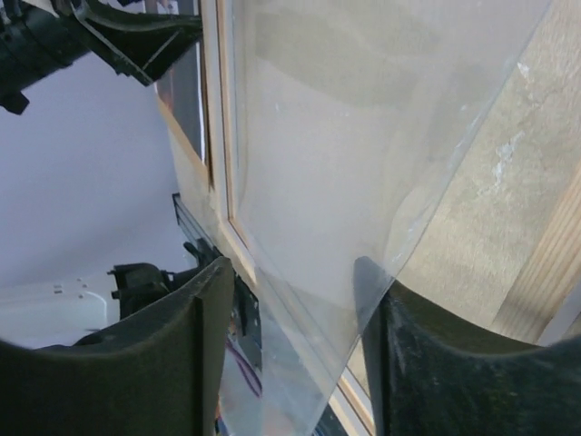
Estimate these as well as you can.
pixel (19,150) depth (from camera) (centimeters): 66.4
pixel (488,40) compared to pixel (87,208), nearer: pixel (488,40)
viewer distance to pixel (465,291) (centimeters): 17.1
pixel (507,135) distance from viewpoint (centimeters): 13.6
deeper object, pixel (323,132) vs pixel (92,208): pixel (92,208)
